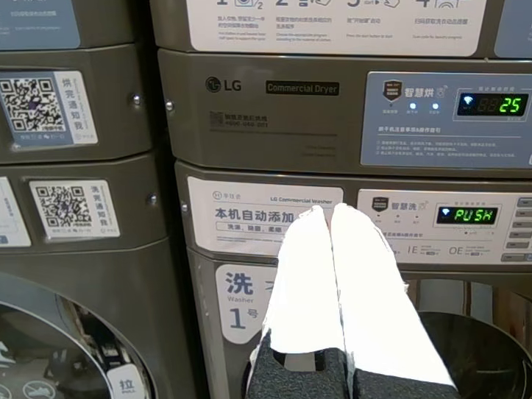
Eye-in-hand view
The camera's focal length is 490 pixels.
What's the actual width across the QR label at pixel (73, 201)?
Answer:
9.7 centimeters
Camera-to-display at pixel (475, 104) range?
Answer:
50.1 centimeters
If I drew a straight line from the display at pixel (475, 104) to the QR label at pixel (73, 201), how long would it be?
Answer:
49.5 centimeters
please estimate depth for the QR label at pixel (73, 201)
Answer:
62.1 centimeters
